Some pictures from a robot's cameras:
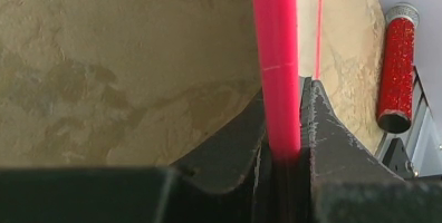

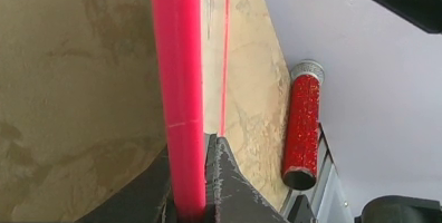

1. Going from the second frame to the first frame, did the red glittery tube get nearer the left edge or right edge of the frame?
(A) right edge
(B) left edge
A
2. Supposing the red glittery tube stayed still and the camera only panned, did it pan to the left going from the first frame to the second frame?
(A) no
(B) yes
A
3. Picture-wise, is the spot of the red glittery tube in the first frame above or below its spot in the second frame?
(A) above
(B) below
A
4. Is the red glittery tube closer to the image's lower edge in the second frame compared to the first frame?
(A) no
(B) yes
B
